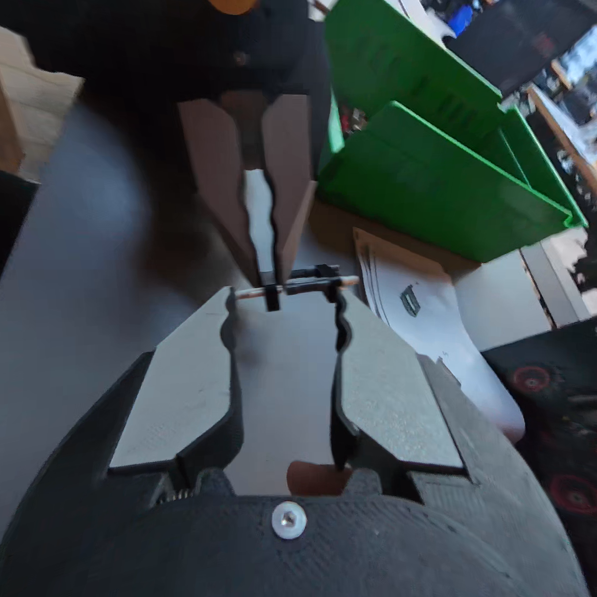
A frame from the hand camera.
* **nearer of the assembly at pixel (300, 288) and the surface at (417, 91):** the assembly at pixel (300, 288)
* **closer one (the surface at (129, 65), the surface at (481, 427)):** the surface at (481, 427)
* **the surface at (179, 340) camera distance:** 9.5 cm
